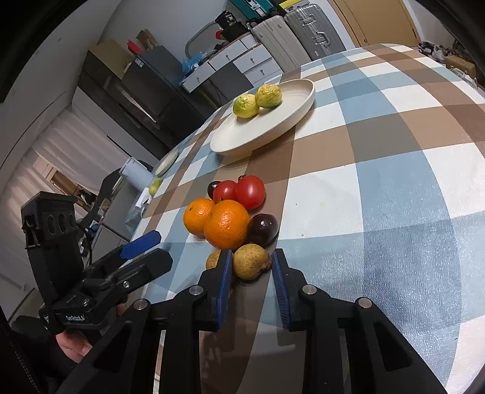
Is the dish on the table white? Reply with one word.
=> Yes
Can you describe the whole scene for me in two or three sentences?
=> My view is tilted over a table covered with a brown, blue and white checked cloth, where a cluster of colorful round fruits sits between black gripper fingers. Farther along the table is a white dish holding two yellow-green fruits. Drawers, a grey suitcase and other household items are in the background.
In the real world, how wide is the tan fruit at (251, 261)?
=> approx. 2.7 cm
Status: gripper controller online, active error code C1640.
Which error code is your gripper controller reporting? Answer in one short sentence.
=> The gripper controller is reporting error code C1640.
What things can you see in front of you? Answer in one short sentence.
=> I see a checked tablecloth, a group of round fruits, a white dish with two yellow-green fruits, black gripper fingers and a suitcase in the background.
